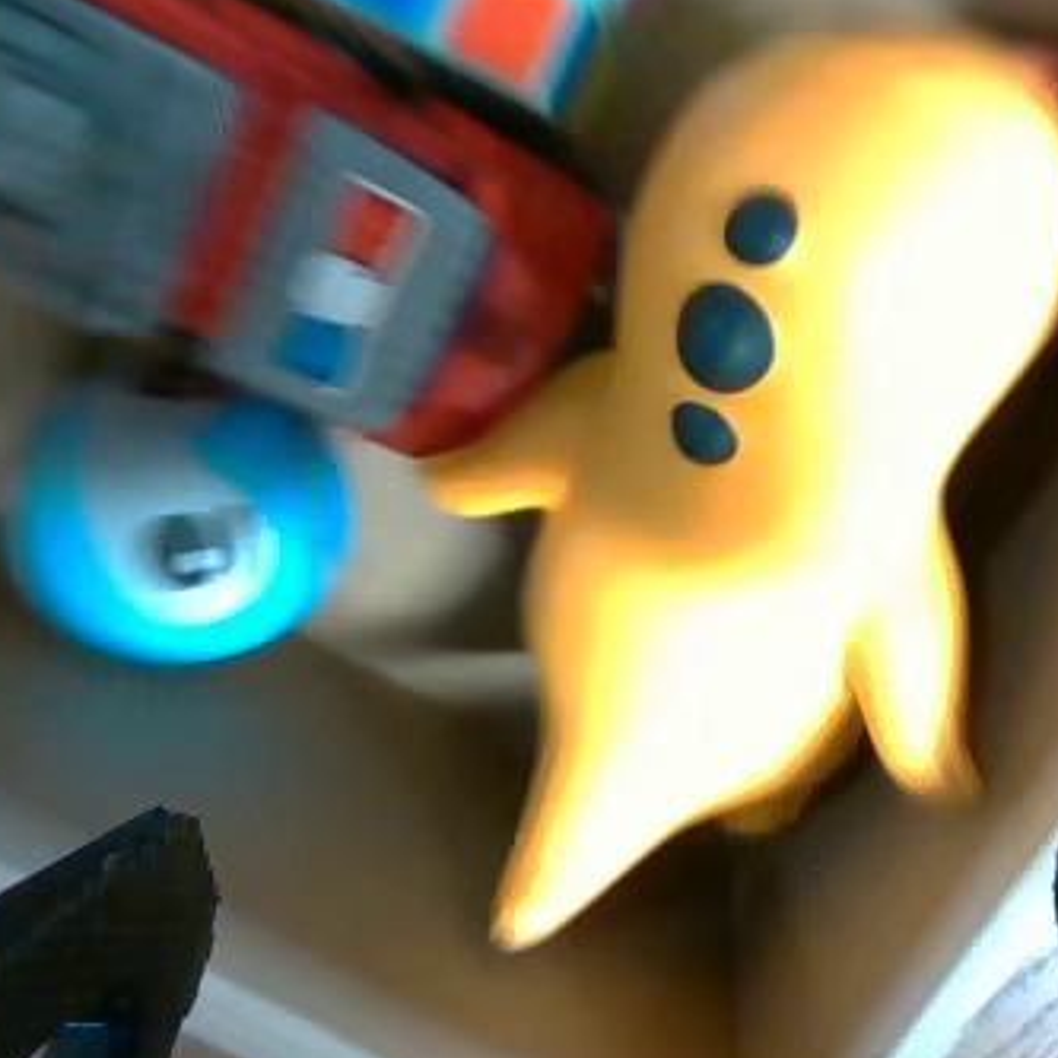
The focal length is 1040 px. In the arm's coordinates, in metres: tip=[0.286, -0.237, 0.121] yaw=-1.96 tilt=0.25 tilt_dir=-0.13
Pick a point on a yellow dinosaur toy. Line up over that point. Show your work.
Yellow dinosaur toy: at (725, 455)
Spot straight below the gripper: (644, 648)
Gap right in the image ≈ 0.012 m
Gap up in the image ≈ 0.030 m
Image right, in the arm's axes = (cos(yaw), sin(yaw)) = (cos(-1.96), sin(-1.96)) = (-0.379, -0.925)
Image up, in the arm's axes = (-sin(yaw), cos(yaw)) = (0.925, -0.379)
Move = gap right × image right + gap up × image up = 0.012 × (-0.379, -0.925) + 0.030 × (0.925, -0.379) = (0.023, -0.022) m
Target = tip + move = (0.286, -0.237) + (0.023, -0.022) = (0.309, -0.259) m
Distance to move = √(0.023² + (-0.022)²) = 0.032 m
Already lined up (within 0.02 m)? 0.032 ≥ 0.02, so no
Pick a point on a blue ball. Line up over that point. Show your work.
Blue ball: at (176, 522)
Spot straight below the gripper: (644, 648)
Gap right in the image ≈ -0.079 m
Gap up in the image ≈ 0.013 m
Image right, in the arm's axes = (cos(yaw), sin(yaw)) = (cos(-1.96), sin(-1.96)) = (-0.379, -0.925)
Image up, in the arm's axes = (-sin(yaw), cos(yaw)) = (0.925, -0.379)
Move = gap right × image right + gap up × image up = -0.079 × (-0.379, -0.925) + 0.013 × (0.925, -0.379) = (0.042, 0.068) m
Target = tip + move = (0.286, -0.237) + (0.042, 0.068) = (0.328, -0.169) m
Distance to move = √(0.042² + 0.068²) = 0.080 m
Already lined up (within 0.02 m)? 0.080 ≥ 0.02, so no
